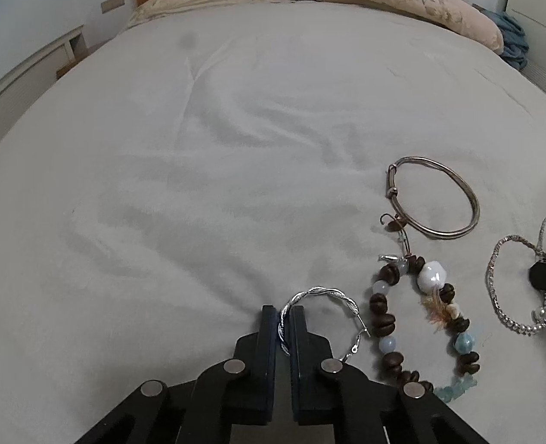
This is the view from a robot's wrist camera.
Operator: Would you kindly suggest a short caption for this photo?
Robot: Gripper reaching for bracelets on a pale sheet
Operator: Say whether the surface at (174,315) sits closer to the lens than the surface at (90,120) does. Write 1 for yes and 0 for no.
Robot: 1
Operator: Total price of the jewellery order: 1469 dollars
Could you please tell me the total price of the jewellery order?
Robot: 1469 dollars
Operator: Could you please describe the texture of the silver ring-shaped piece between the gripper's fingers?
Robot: It has a twisted, rope-like texture.
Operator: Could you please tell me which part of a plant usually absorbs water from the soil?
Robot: The roots
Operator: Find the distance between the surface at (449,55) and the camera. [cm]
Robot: 41.6 centimeters.
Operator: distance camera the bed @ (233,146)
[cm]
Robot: 18.4 centimeters.
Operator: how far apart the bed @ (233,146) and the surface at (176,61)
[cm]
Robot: 28.0 centimeters.
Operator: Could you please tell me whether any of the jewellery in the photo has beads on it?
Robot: Yes, it does.
